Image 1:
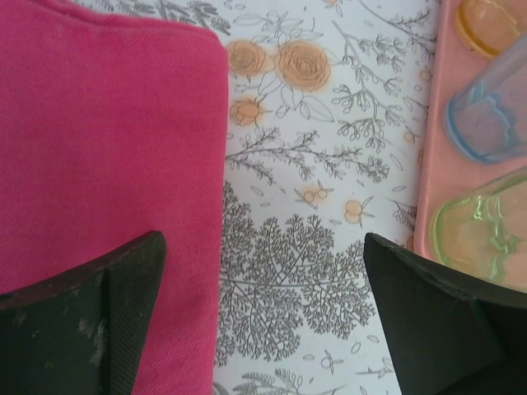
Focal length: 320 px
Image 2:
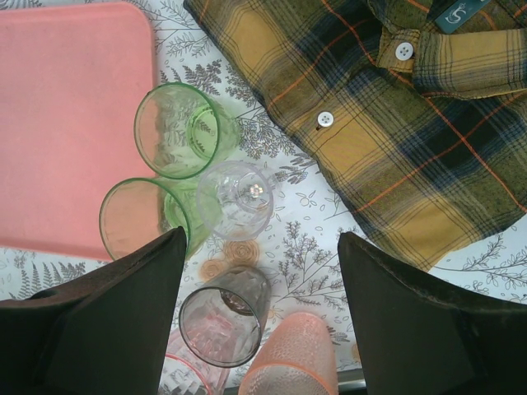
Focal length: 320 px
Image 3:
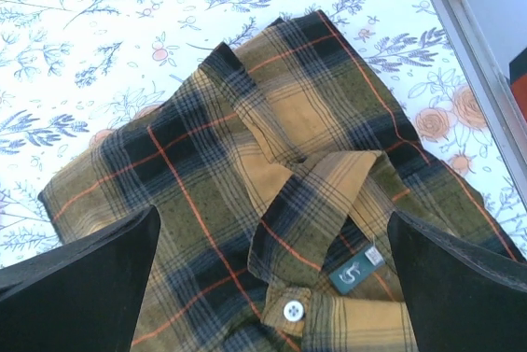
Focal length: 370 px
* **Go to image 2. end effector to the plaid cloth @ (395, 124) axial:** 12 centimeters.
